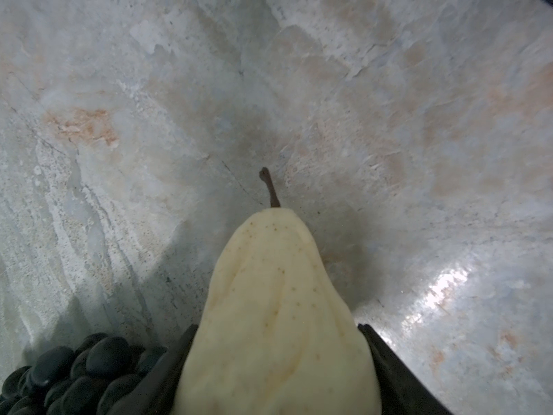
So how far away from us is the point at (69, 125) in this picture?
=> 13.8 cm
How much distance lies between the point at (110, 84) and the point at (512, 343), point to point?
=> 21.9 cm
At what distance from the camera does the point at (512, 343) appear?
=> 9.3 cm
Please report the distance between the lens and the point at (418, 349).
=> 10.3 cm
